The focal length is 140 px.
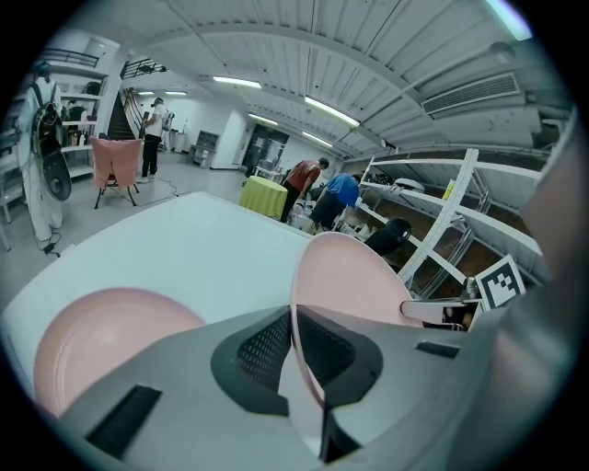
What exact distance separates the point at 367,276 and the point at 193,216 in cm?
48.1

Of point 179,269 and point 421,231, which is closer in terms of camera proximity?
point 179,269

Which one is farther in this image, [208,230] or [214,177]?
[214,177]

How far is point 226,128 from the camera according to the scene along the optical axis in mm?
3993

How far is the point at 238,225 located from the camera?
45.9 centimetres

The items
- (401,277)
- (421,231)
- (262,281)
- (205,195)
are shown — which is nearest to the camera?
(262,281)

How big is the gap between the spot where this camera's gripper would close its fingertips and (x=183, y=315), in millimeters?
163

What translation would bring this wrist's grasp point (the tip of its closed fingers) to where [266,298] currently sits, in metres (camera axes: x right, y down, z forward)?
(-0.063, 0.074, 0.151)

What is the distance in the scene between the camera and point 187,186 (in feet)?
8.030

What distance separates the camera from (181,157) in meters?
3.805

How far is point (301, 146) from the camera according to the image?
16.904 feet

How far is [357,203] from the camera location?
244.7cm

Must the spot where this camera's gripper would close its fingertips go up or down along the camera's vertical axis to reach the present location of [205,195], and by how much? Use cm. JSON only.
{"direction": "up", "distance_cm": 23.4}

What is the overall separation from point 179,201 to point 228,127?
5.642 m

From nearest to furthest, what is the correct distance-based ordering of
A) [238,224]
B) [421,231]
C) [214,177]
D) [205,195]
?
[238,224]
[205,195]
[421,231]
[214,177]

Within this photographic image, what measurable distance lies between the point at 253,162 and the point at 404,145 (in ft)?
14.291

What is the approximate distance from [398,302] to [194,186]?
3.575 metres

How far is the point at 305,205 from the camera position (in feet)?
10.336

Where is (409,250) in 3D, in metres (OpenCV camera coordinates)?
(1.628, 0.219, 1.609)

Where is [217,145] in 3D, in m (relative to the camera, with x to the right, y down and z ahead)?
(-2.734, -3.221, 4.127)

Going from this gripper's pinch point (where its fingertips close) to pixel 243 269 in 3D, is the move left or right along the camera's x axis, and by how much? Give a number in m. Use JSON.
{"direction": "left", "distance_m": 0.123}

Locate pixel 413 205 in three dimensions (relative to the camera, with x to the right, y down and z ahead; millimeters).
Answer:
(1773, -438, 1659)

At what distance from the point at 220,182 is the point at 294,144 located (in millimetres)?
3459

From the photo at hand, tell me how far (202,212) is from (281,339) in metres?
0.481

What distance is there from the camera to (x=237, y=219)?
49.4 cm

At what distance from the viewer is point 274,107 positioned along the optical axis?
12.291ft

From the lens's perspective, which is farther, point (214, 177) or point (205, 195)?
point (214, 177)
